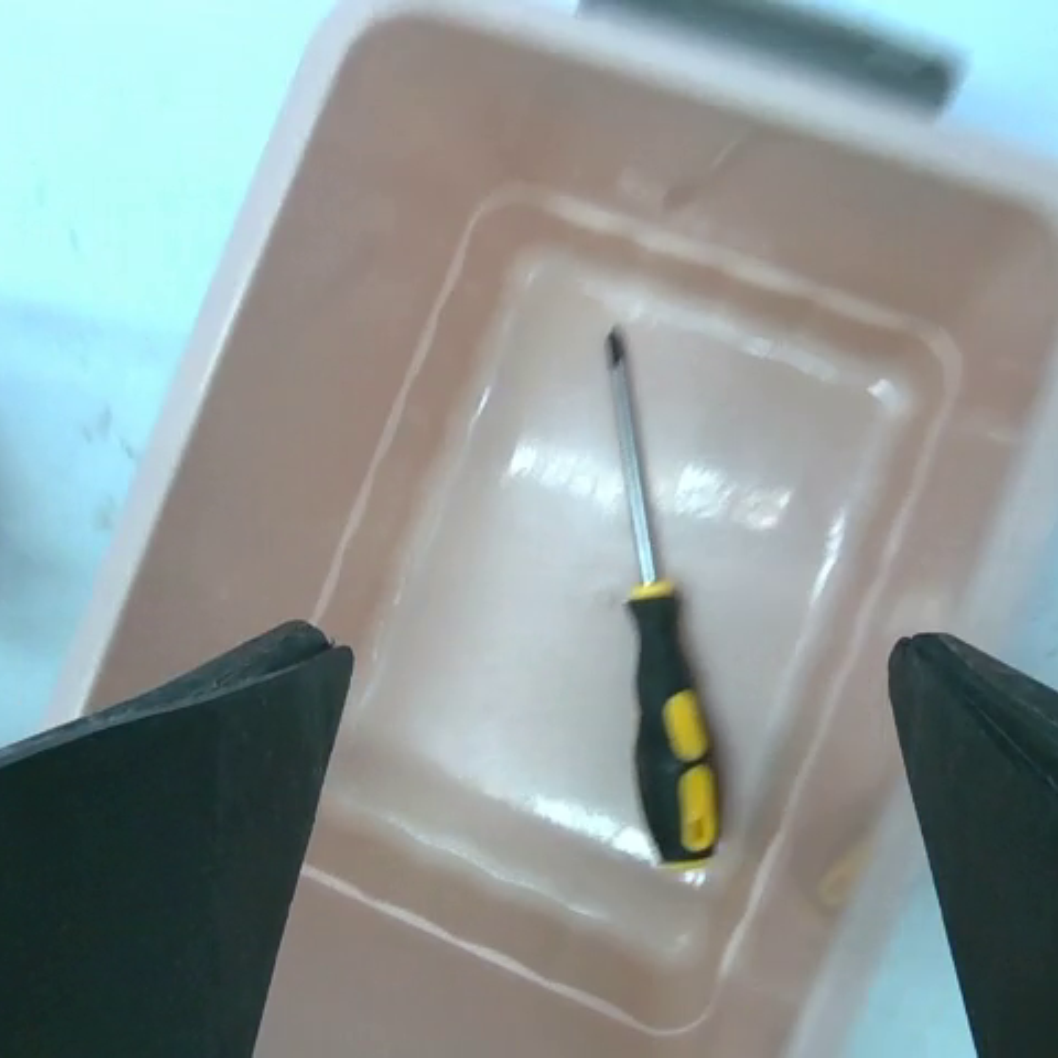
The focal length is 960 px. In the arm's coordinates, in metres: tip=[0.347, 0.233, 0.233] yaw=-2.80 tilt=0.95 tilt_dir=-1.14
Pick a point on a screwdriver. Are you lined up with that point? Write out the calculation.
Screwdriver: pixel (675, 732)
Where the gripper would land if lowered straight down: (696, 618)
Offset right in the image ~ -0.007 m
Offset up in the image ~ -0.041 m
Image right, in the arm's axes = (cos(yaw), sin(yaw)) = (cos(-2.80), sin(-2.80)) = (-0.942, -0.335)
Image up, in the arm's axes = (-sin(yaw), cos(yaw)) = (0.335, -0.942)
Move = offset right * image right + offset up * image up = -0.007 * (-0.942, -0.335) + (-0.041) * (0.335, -0.942) = (-0.007, 0.041) m
Target = tip + move = (0.347, 0.233) + (-0.007, 0.041) = (0.340, 0.274) m
Length of the move = sqrt((-0.007)**2 + 0.041**2) = 0.042 m
Lined up (within 0.02 m)? 0.042 >= 0.02, so no
